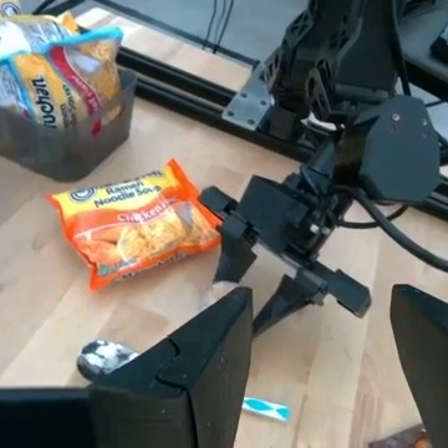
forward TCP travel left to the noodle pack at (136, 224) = 266 mm
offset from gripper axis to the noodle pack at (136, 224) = left: 150 mm; down: 73 mm
